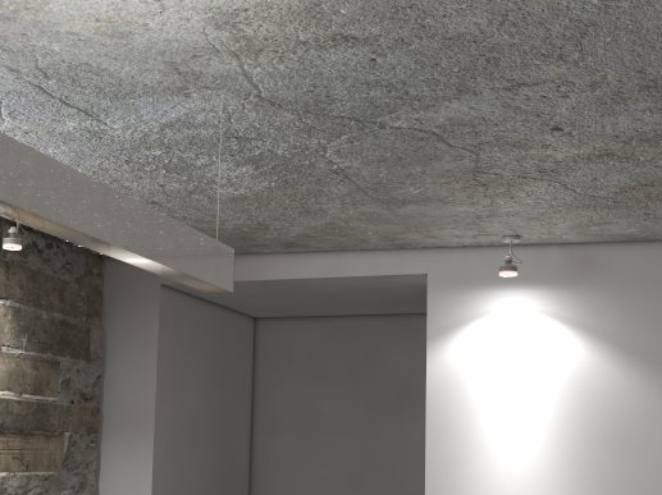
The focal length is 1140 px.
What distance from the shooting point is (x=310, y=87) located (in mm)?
2907

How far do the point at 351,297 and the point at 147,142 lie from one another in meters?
2.55

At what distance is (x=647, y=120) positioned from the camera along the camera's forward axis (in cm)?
316

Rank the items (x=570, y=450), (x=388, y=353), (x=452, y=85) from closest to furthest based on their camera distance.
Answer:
(x=452, y=85) → (x=570, y=450) → (x=388, y=353)

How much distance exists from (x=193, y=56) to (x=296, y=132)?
2.19ft

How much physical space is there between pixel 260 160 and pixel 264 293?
2.15 meters

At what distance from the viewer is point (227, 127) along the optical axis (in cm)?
326

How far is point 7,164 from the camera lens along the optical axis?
73.1 inches

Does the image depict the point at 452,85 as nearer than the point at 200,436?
Yes

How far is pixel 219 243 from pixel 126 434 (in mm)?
2797

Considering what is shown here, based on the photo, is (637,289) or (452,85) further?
(637,289)

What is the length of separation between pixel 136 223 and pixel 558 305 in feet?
9.60

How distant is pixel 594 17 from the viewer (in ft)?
8.02

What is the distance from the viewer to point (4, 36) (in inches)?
101

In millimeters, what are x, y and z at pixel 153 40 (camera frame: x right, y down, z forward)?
(-405, -471, 2576)

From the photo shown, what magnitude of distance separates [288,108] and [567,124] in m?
0.77

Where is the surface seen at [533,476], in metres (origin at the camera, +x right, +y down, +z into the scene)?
(0.84, 0.96, 4.80)

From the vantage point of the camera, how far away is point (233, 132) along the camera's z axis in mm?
3317

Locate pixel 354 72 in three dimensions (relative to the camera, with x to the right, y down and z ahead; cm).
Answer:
(5, -42, 279)

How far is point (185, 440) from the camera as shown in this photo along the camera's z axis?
5.65 meters

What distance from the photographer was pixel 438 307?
5037 mm

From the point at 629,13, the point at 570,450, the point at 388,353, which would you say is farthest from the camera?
the point at 388,353

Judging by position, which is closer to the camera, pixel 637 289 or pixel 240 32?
pixel 240 32
